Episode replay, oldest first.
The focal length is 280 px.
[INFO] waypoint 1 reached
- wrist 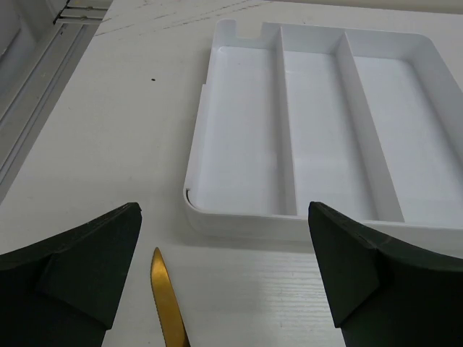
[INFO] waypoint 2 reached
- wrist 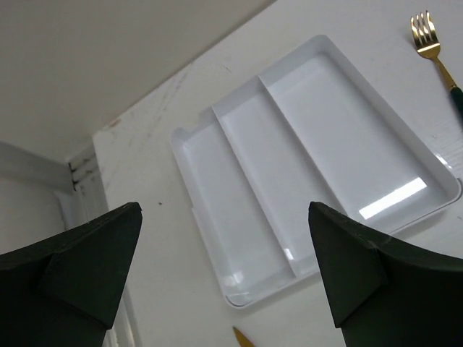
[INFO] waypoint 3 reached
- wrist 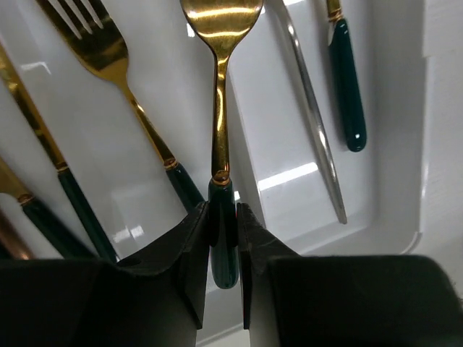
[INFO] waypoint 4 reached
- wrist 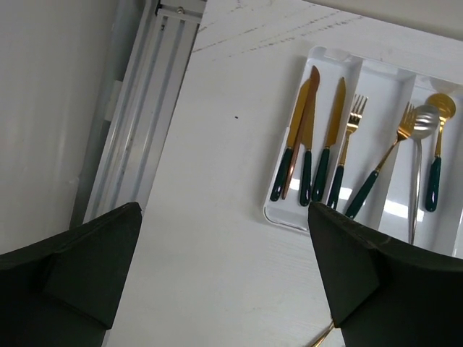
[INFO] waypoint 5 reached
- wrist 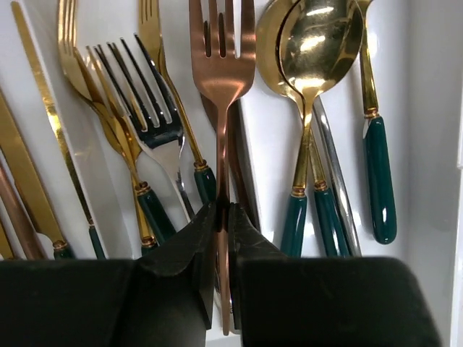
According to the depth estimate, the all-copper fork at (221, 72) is 11.3 centimetres from the camera.
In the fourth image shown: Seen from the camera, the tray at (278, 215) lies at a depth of 42.5 centimetres.
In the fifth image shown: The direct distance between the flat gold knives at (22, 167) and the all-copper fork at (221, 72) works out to 12.0 centimetres.
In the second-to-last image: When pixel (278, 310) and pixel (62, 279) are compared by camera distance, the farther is pixel (278, 310).
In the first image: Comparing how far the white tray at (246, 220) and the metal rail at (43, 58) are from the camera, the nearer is the white tray.
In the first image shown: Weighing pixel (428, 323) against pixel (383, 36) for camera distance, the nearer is pixel (428, 323).
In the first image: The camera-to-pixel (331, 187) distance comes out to 25.8 centimetres.
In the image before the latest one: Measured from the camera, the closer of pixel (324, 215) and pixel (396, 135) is pixel (324, 215).
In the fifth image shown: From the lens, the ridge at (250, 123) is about 15.6 centimetres away.
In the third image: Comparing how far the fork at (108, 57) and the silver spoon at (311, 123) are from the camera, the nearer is the fork.
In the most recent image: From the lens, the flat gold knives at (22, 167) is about 15.0 centimetres away.
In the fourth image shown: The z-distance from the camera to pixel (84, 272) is 9.6 centimetres.
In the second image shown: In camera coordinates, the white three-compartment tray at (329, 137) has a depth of 36.5 centimetres.
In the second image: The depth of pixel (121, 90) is 49.6 centimetres.
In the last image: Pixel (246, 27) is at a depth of 11.0 centimetres.
